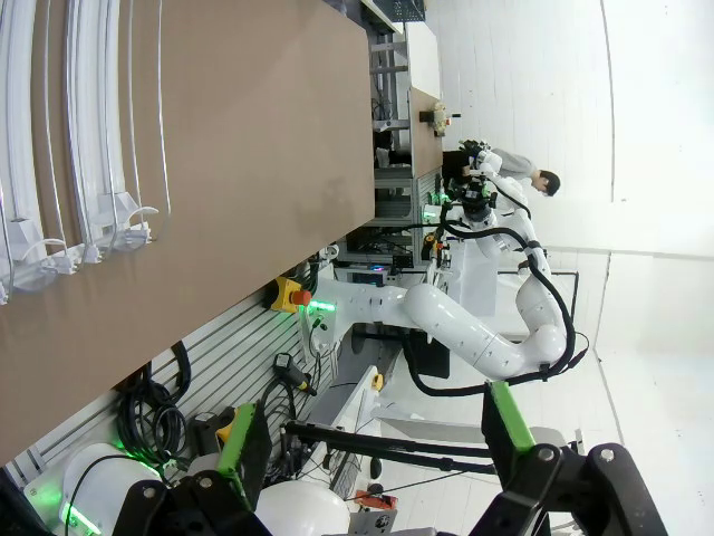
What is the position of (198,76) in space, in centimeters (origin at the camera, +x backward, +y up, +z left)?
(-47.1, 29.3, 23.1)

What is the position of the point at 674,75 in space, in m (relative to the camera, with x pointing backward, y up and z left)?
(-2.751, 2.124, -3.081)

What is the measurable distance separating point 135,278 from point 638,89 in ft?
14.366

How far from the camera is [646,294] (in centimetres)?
355.3

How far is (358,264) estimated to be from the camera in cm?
351.5

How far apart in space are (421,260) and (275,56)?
2526 millimetres

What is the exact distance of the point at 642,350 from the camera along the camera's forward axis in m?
3.685

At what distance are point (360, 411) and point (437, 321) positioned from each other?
1.772ft

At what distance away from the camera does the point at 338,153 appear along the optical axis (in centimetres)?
96.0

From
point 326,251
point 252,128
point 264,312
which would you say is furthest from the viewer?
point 326,251

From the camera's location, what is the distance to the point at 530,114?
3500mm

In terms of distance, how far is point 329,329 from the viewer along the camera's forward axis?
3.877 ft

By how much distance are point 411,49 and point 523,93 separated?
167.5 cm

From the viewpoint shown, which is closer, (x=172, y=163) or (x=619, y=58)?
(x=172, y=163)

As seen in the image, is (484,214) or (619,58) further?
(619,58)

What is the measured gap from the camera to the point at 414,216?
291.7 cm

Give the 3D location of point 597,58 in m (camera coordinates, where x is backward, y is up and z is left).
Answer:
(-3.053, 2.262, -2.284)

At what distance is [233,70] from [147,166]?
0.234 meters

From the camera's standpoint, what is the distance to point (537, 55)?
3.281m

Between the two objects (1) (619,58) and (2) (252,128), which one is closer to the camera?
(2) (252,128)

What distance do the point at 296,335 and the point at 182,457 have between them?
51.2 cm

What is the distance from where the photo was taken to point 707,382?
2860mm

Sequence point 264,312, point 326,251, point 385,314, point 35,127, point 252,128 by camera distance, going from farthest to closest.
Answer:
point 326,251 → point 385,314 → point 264,312 → point 252,128 → point 35,127
